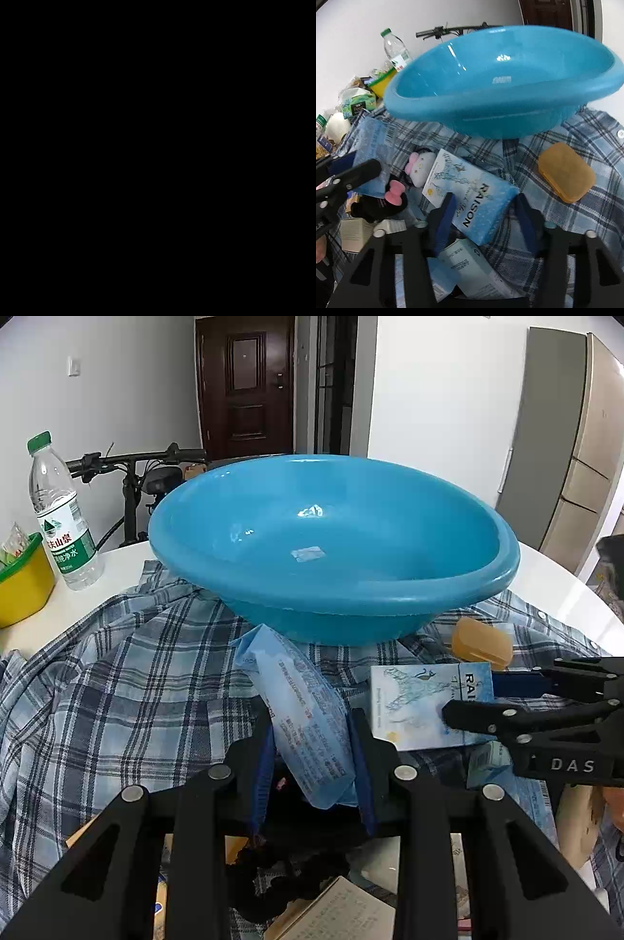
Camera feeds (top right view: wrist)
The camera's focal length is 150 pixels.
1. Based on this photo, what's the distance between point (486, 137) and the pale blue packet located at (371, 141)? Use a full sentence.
The distance of point (486, 137) from the pale blue packet located at (371, 141) is about 12.8 centimetres.
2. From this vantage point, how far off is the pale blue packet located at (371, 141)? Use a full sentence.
Along the camera's viewing axis, the pale blue packet located at (371, 141) is 12.6 centimetres out.
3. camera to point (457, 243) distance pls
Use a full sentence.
In camera coordinates, point (457, 243) has a depth of 9.6 centimetres.
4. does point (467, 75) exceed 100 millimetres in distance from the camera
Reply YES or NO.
YES
